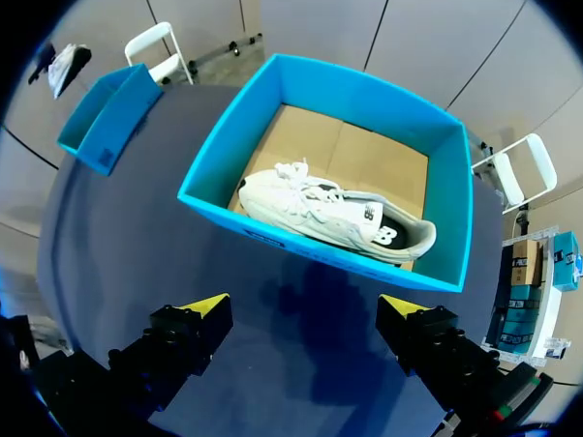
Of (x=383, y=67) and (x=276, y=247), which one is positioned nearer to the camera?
(x=276, y=247)

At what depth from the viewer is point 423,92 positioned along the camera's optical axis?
3.921 feet

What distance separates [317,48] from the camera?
45.64 inches

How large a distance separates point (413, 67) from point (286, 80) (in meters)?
1.443

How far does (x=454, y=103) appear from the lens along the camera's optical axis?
3.672 feet

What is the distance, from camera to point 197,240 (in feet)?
1.124

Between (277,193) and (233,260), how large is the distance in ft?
0.466

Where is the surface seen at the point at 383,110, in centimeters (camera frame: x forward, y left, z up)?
(32.0, -17.2, 20.8)

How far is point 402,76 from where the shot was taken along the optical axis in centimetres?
115.3

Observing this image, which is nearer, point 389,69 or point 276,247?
point 276,247

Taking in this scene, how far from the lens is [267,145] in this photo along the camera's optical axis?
38.0 cm

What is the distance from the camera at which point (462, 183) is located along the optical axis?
0.768 ft

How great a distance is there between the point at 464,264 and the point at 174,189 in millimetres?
513

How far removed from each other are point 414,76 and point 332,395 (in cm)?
189.7

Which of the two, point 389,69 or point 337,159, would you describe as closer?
point 337,159

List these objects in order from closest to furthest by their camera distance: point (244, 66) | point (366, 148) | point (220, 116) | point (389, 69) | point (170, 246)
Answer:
point (170, 246) < point (366, 148) < point (220, 116) < point (389, 69) < point (244, 66)

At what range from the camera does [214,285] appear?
12.69 inches

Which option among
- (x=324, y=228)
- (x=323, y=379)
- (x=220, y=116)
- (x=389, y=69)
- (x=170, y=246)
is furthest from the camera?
(x=389, y=69)

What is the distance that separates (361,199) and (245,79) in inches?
70.58

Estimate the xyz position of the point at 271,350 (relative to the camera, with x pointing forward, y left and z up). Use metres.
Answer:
(0.294, 0.037, -0.224)

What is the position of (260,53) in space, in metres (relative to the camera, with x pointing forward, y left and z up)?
(1.594, 0.362, 1.717)

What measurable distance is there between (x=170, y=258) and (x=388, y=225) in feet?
1.280

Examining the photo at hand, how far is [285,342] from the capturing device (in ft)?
0.975
